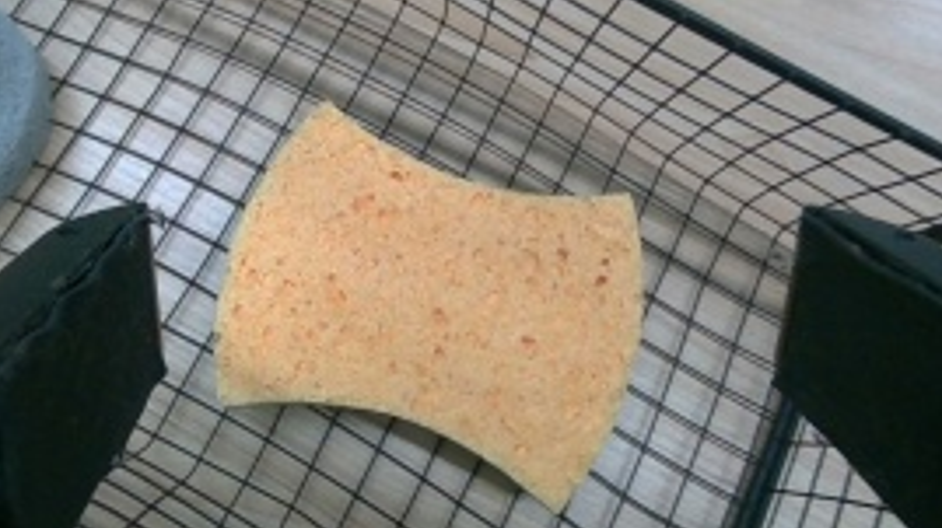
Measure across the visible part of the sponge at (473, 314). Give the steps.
Actual size: about 10.0 cm
Endpoints: (235, 236), (630, 366)
Apparent size = sqrt((630 - 235)^2 + (366 - 236)^2) = 416 px
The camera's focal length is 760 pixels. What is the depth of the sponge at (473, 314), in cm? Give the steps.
Distance from the camera = focal length * actual size / apparent size = 760 * 10.0 / 416 = 18.3 cm
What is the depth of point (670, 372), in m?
0.209
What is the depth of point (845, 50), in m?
0.243
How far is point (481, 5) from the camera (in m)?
0.238
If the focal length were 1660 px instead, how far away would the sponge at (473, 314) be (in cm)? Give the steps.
Distance from the camera = focal length * actual size / apparent size = 1660 * 10.0 / 416 = 39.9 cm
